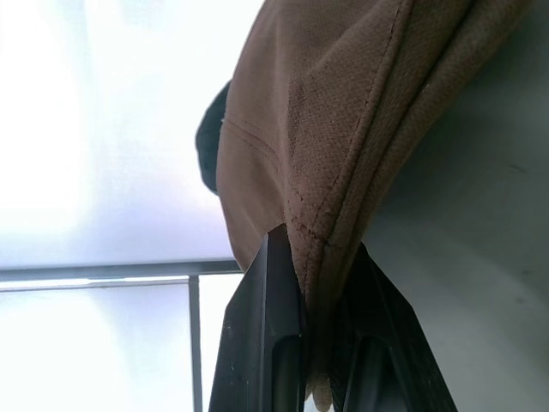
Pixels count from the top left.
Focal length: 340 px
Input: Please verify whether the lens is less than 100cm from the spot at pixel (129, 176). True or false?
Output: True.
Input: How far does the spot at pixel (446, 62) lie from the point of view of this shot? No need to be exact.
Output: 6cm.
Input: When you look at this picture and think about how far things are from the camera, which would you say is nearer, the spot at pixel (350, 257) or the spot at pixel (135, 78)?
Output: The spot at pixel (350, 257).
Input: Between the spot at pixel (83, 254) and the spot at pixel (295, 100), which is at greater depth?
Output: The spot at pixel (83, 254).
